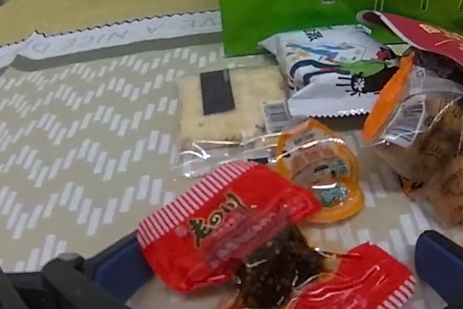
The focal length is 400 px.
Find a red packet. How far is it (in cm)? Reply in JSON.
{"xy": [194, 241], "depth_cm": 13.5}
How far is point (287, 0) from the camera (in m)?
0.26
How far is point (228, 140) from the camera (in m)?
0.19
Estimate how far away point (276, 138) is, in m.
0.19
